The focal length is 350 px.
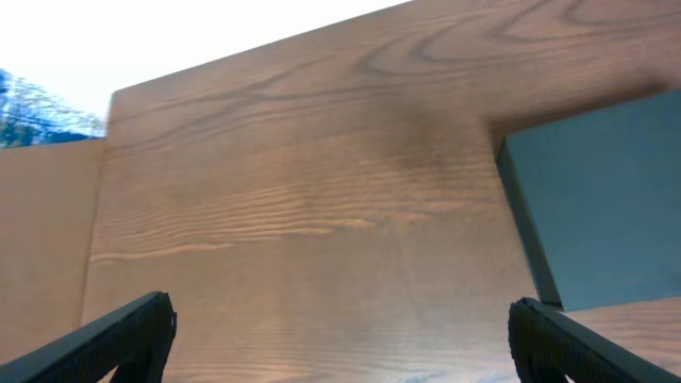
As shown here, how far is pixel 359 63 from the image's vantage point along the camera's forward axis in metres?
0.547

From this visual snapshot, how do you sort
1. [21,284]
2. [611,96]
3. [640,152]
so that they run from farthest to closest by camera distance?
[21,284]
[611,96]
[640,152]

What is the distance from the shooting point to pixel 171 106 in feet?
2.127

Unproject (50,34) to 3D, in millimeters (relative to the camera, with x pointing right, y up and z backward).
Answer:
(-489, 263, -572)

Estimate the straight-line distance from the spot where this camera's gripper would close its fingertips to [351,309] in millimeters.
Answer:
372

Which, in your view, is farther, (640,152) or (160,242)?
(160,242)

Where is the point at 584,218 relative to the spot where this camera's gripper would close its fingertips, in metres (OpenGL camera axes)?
(0.228, 0.008, -0.227)

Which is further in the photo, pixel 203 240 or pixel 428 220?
pixel 203 240

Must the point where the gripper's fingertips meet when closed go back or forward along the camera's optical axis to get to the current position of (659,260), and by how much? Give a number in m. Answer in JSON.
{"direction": "forward", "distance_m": 0.202}

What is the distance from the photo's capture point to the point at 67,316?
57.1cm

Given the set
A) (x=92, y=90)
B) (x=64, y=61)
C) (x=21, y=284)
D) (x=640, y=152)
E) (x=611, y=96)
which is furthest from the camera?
(x=92, y=90)

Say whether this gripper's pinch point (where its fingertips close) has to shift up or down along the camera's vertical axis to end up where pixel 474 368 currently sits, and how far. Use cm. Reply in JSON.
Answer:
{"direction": "down", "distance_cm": 16.7}

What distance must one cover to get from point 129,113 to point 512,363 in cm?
76.5

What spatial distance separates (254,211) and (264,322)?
16.3cm

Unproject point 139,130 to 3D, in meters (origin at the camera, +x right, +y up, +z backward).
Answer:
(-0.389, 0.118, -0.658)

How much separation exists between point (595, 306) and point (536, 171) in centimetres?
13.3

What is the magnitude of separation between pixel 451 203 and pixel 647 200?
0.192m

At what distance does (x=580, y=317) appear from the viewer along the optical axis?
1.220ft

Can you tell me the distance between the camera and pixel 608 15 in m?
0.450

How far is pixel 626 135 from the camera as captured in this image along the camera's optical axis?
1.081ft

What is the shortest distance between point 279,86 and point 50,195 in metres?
0.423

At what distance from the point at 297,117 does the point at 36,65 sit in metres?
0.458

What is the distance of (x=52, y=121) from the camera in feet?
1.939

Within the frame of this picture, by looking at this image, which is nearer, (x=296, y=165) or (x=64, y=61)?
(x=296, y=165)

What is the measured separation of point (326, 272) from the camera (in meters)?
0.471

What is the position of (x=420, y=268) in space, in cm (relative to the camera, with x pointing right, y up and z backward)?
(9.8, -9.7, -43.6)

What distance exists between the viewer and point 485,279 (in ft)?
1.346
